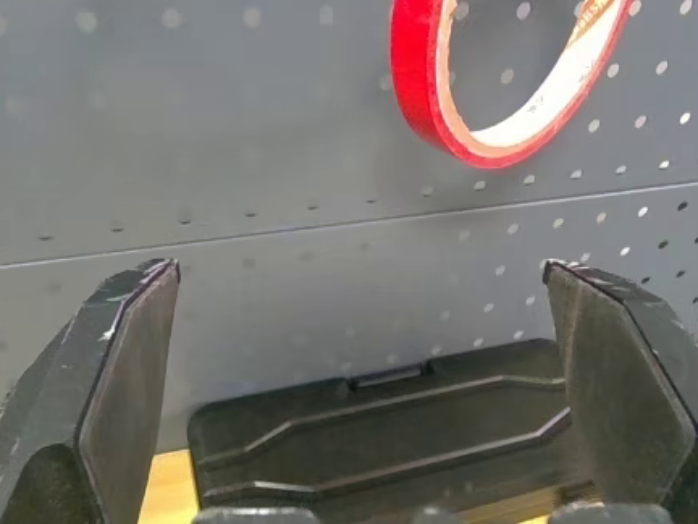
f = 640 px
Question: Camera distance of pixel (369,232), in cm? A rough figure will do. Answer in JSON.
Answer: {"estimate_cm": 27}

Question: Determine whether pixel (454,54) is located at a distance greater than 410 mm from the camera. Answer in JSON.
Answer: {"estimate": false}

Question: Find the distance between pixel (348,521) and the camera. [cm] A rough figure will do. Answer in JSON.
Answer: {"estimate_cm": 25}

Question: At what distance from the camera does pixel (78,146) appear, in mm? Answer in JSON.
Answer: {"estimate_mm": 203}

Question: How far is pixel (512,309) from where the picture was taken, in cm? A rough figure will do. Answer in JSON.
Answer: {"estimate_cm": 33}

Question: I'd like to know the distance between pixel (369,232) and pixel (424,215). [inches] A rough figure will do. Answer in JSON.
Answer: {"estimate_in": 1}

